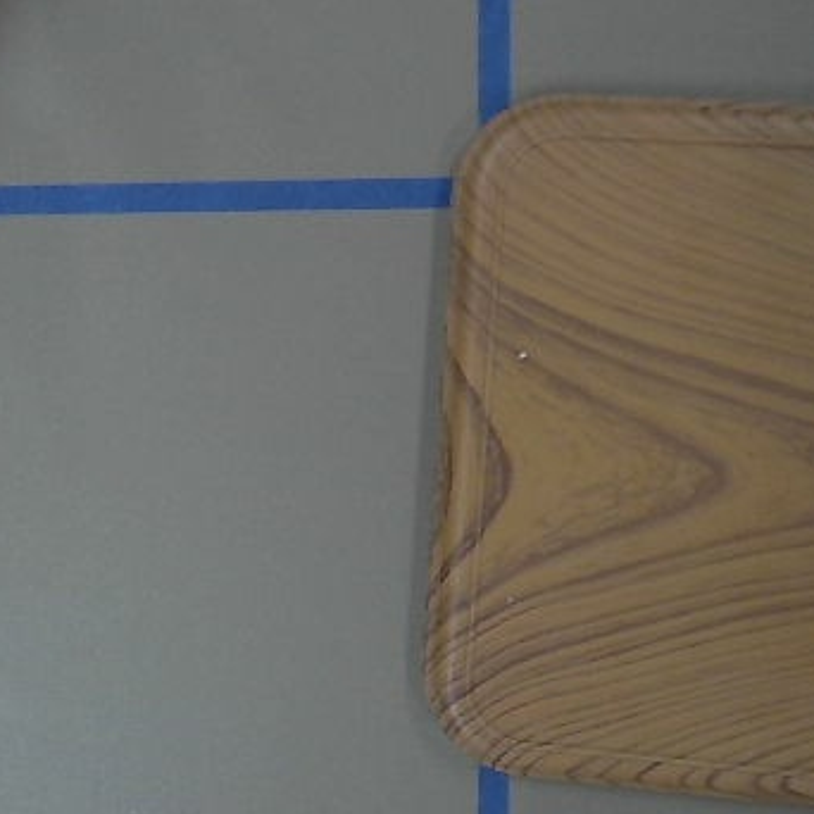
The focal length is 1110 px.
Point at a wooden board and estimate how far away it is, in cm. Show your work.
Location: (734, 570)
Edges: (729, 794), (759, 109)
Apparent size = √((759 − 729)² + (794 − 109)²) = 686 px
Actual size ≈ 21.1 cm
Depth = focal length × actual size / apparent size = 1110 × 21.1 / 686 = 34.1 cm
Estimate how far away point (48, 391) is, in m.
0.37
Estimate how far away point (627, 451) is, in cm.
34.0
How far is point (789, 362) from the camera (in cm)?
33.3
